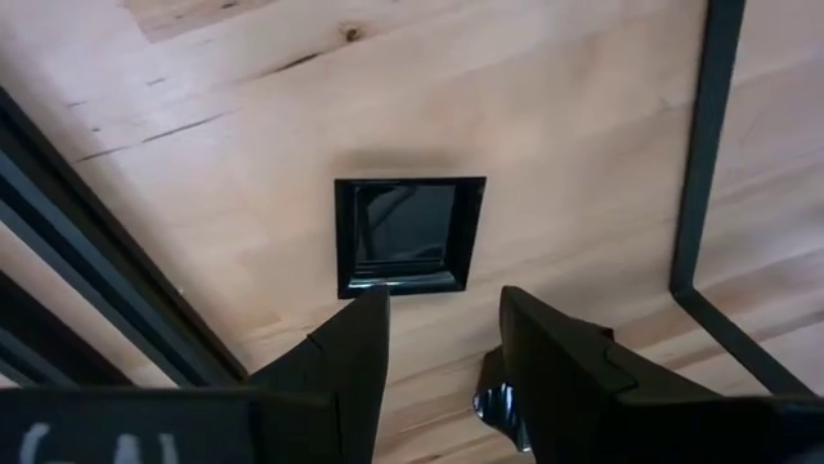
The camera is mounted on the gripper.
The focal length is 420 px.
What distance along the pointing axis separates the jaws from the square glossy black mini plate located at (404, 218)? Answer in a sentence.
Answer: Only counting the approach direction, the square glossy black mini plate located at (404, 218) is forward of the fingertip plane by 8.8 centimetres.
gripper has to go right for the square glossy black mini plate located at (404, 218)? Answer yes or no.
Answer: no
